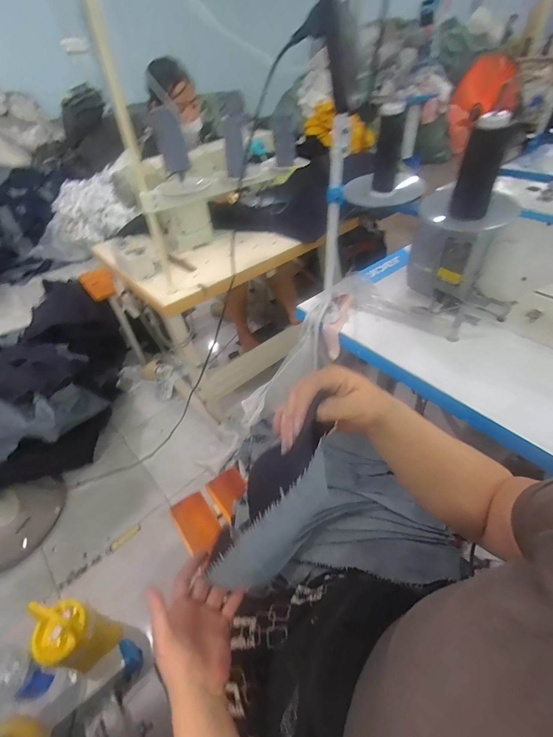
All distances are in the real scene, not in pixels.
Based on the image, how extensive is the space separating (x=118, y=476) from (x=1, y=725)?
0.641 m

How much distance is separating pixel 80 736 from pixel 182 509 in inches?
24.91

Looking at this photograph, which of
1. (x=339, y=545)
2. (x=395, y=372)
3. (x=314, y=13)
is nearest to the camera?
(x=314, y=13)

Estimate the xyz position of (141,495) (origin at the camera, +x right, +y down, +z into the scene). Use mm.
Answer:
(-480, 454, 1180)

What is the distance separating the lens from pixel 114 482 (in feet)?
3.916

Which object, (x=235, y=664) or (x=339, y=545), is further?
(x=339, y=545)

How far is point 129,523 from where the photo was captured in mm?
1115

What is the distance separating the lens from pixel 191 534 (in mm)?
666

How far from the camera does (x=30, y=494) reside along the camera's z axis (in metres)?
1.131

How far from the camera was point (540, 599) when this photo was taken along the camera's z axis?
20.4cm

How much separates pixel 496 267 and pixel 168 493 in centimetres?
115.7

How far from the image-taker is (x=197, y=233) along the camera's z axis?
100.2 cm

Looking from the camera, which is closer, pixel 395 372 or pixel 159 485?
pixel 395 372

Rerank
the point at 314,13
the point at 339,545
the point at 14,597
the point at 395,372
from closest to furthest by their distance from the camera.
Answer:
the point at 314,13, the point at 339,545, the point at 395,372, the point at 14,597

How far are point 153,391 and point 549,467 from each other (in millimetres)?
1368

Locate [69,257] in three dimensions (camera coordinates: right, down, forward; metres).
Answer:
(-1.358, -0.728, 2.175)

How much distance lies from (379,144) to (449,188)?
0.125 meters

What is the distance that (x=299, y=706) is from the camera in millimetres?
308

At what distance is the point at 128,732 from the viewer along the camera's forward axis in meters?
0.759

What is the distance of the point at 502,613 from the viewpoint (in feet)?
0.679

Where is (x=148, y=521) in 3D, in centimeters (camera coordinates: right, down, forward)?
(-43.1, 51.6, 111.6)

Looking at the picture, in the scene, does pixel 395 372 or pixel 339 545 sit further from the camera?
pixel 395 372

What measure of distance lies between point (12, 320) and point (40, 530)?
122.2 centimetres
